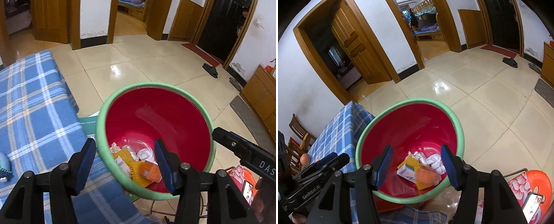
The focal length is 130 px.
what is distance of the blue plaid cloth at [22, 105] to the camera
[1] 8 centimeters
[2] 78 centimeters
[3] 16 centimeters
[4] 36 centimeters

[3] 16 centimeters

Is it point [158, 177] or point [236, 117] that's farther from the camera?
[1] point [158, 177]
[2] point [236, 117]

[2] point [236, 117]

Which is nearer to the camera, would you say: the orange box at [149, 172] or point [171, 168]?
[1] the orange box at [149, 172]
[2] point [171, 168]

[2] point [171, 168]

